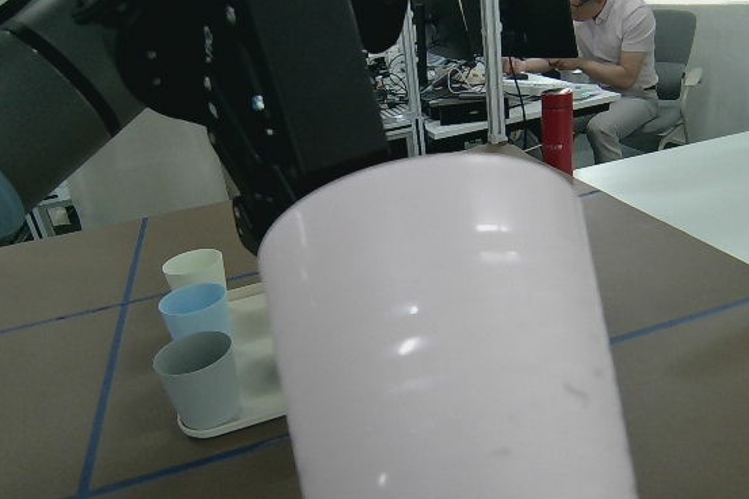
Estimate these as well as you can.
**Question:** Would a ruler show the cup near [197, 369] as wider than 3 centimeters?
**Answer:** Yep.

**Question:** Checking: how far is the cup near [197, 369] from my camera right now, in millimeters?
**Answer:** Around 654 millimeters.

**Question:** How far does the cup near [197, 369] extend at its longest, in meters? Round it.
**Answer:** Around 0.10 meters.

